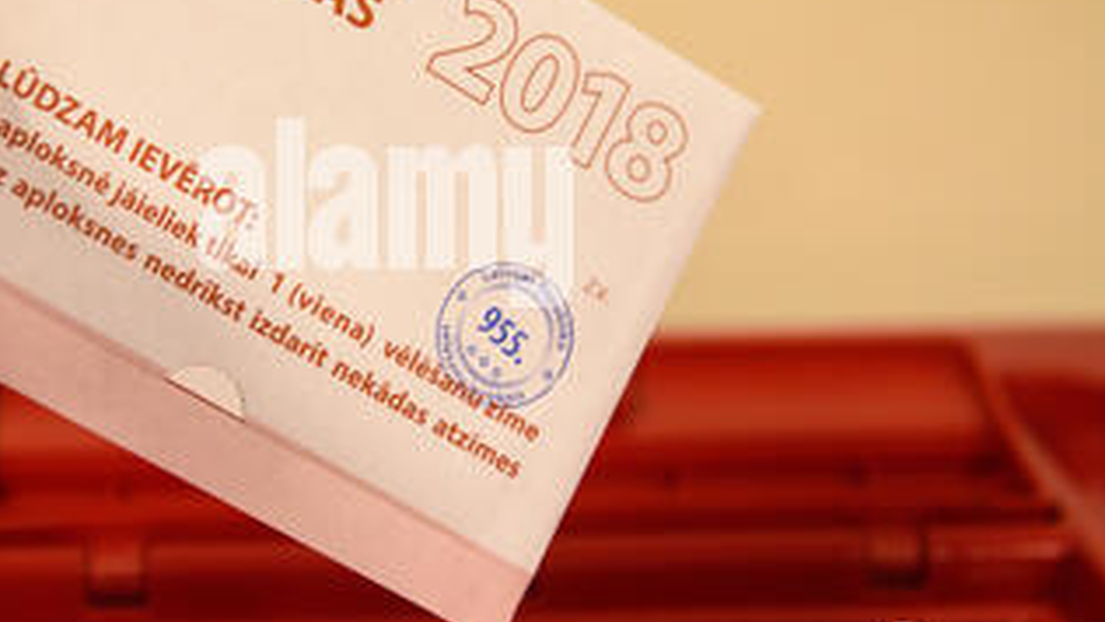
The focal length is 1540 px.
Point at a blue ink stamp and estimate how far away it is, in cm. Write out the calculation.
Location: (505, 333)
Endpoints: (473, 270), (536, 396)
Apparent span = √((536 − 473)² + (396 − 270)²) = 141 px
True span ≈ 4.0 cm
Distance from the camera = focal length × true span ÷ apparent span = 1540 × 4.0 ÷ 141 = 43.7 cm
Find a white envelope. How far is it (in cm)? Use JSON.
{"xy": [330, 200], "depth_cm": 43.7}
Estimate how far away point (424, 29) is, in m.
0.438
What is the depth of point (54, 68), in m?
0.428
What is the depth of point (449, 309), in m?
0.439
